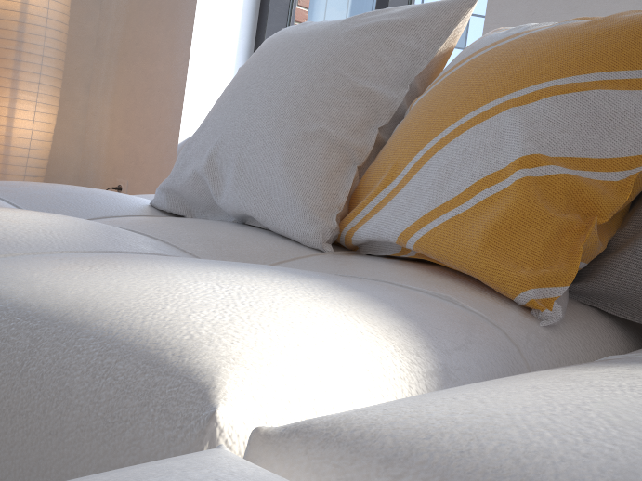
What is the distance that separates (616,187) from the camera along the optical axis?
933 millimetres

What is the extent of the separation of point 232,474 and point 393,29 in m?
1.07

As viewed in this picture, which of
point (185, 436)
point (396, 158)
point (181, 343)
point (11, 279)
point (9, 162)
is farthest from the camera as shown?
point (9, 162)

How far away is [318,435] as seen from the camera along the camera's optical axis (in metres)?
0.42

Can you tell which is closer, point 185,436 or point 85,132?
point 185,436

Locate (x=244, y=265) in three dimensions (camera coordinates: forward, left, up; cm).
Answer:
(80, 7, -2)

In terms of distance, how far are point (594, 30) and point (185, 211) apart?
749mm

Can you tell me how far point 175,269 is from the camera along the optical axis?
718 millimetres

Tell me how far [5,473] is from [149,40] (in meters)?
3.07

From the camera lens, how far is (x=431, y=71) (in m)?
1.30

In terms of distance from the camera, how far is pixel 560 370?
57cm

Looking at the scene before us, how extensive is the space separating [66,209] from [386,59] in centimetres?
57

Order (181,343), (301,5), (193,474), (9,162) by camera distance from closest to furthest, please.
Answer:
(193,474)
(181,343)
(9,162)
(301,5)

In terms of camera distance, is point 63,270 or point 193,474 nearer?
point 193,474

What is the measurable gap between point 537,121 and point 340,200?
33 cm

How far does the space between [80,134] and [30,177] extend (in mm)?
496

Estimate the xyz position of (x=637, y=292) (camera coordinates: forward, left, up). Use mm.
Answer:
(915, -352, -57)

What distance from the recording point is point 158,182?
3.34 metres

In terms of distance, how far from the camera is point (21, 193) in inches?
55.8

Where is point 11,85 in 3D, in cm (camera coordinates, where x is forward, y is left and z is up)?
(313, 118, 59)

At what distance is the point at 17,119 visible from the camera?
10.4ft

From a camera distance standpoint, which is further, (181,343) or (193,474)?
(181,343)

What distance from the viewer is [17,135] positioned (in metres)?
3.17
